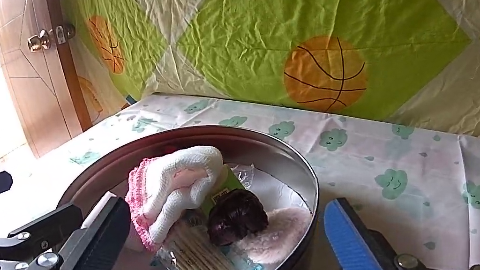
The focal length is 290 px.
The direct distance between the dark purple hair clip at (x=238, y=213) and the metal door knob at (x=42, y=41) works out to 833 millimeters.
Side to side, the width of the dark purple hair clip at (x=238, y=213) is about 47 millimeters.
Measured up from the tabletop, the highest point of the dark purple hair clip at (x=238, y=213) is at 84 millimeters.
